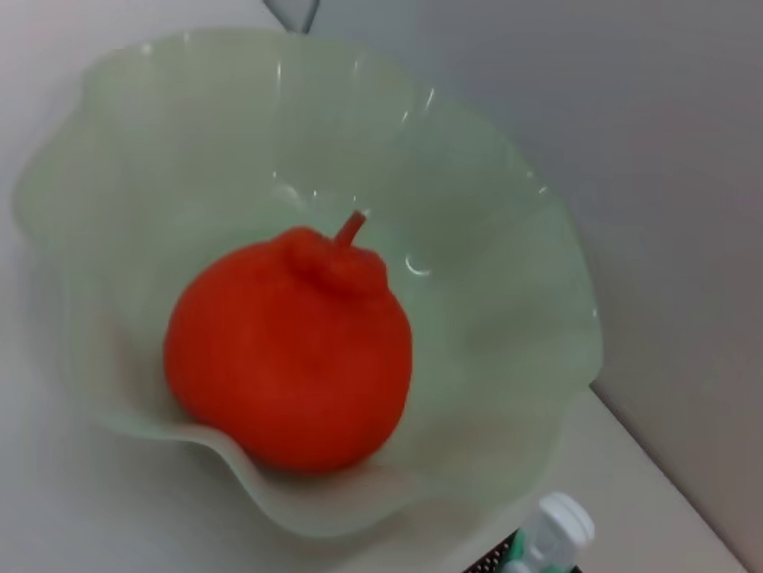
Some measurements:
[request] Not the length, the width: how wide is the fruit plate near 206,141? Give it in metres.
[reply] approximately 0.200 metres
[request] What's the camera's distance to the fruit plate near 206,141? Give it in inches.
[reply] approximately 14.7 inches
